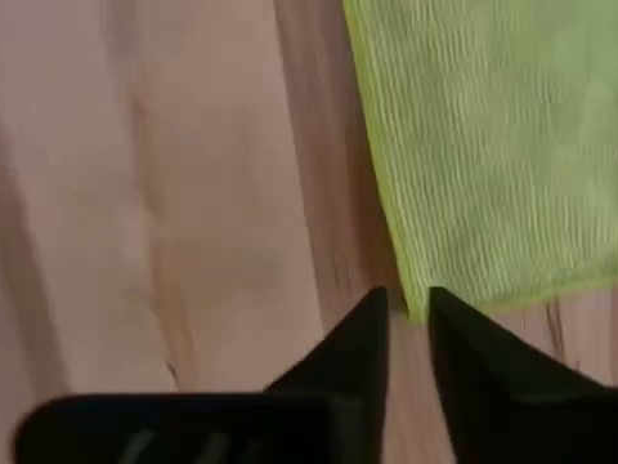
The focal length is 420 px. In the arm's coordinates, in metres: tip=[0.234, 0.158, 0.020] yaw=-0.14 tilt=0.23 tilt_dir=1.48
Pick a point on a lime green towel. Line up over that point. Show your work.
Lime green towel: pixel (573, 115)
Where the gripper would land: (405, 276)
Gap right in the picture ≈ 0.053 m
Gap up in the picture ≈ 0.053 m
Picture right, in the arm's axes = (cos(yaw), sin(yaw)) = (cos(-0.14), sin(-0.14)) = (0.990, -0.140)
Picture up, in the arm's axes = (-sin(yaw), cos(yaw)) = (0.140, 0.990)
Move = gap right × picture right + gap up × picture up = 0.053 × (0.990, -0.140) + 0.053 × (0.140, 0.990) = (0.060, 0.045) m
New position = tip + move = (0.234, 0.158) + (0.060, 0.045) = (0.294, 0.203) m
Distance to move = √(0.060² + 0.045²) = 0.075 m
Already lined up (within 0.02 m)? 0.075 ≥ 0.02, so no
